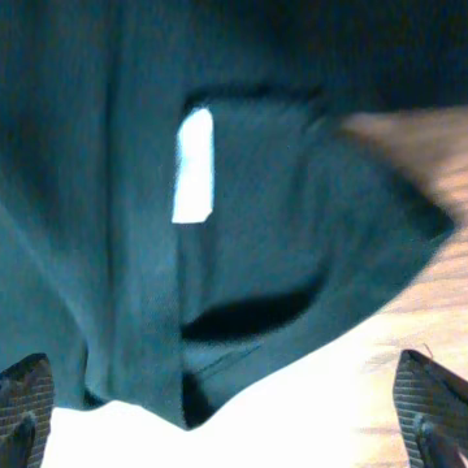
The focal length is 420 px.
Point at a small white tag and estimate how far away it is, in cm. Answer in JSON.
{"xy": [194, 137], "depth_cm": 13.4}
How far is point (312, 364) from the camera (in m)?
0.174
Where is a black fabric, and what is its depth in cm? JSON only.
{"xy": [0, 251], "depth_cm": 15.9}
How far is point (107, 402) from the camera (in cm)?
18.7
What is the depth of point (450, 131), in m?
0.130
